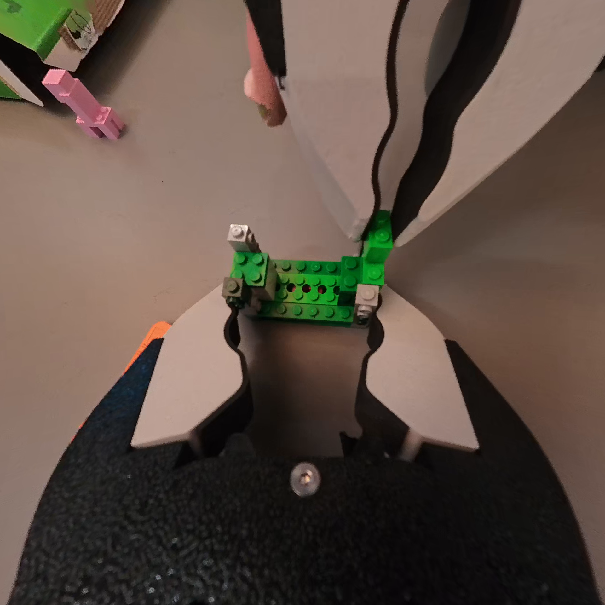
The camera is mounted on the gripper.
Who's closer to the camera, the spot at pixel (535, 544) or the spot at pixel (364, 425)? The spot at pixel (535, 544).
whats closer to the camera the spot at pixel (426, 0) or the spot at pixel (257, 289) The spot at pixel (257, 289).
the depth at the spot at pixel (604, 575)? Approximately 4.0 inches.
